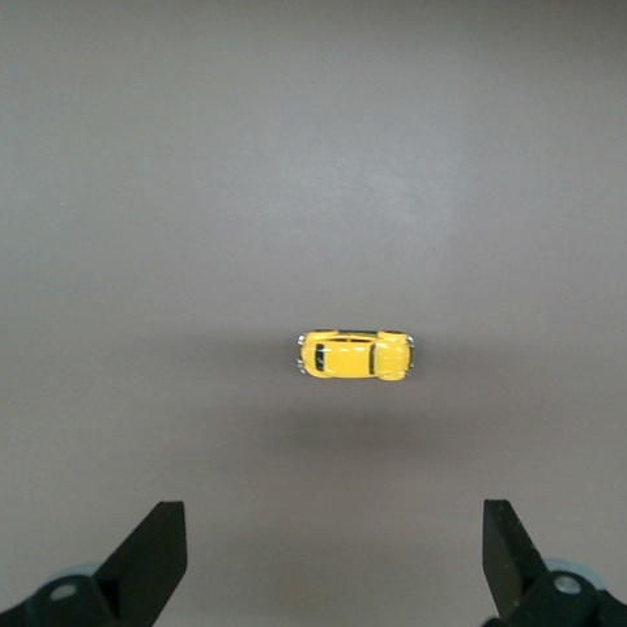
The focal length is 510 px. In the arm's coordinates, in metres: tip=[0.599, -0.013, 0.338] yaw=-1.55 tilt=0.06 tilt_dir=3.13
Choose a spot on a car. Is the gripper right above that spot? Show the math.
Car: at (354, 353)
Going straight down, the gripper lands at: (356, 338)
Error right in the image ~ -0.002 m
Error up in the image ~ -0.012 m
Image right, in the arm's axes = (cos(yaw), sin(yaw)) = (cos(-1.55), sin(-1.55)) = (0.021, -1.000)
Image up, in the arm's axes = (-sin(yaw), cos(yaw)) = (1.000, 0.021)
Move = error right * image right + error up * image up = -0.002 * (0.021, -1.000) + (-0.012) * (1.000, 0.021) = (-0.012, 0.002) m
Target = tip + move = (0.599, -0.013) + (-0.012, 0.002) = (0.587, -0.011) m
Length of the move = sqrt((-0.012)**2 + 0.002**2) = 0.012 m
Lined up (within 0.02 m)? 0.012 < 0.02, so yes
